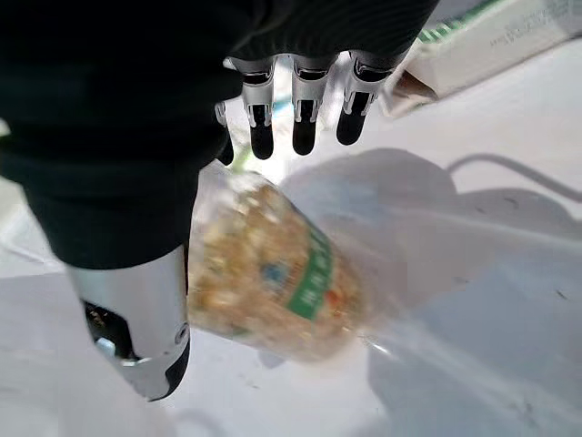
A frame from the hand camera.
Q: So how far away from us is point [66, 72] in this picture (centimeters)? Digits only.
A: 4.0
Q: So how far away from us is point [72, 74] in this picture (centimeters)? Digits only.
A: 4.0
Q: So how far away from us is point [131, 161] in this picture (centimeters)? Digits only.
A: 4.8
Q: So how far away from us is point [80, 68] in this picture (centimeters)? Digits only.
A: 4.0
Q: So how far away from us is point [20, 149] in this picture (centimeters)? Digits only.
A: 4.5
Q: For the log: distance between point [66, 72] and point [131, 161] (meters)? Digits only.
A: 0.015
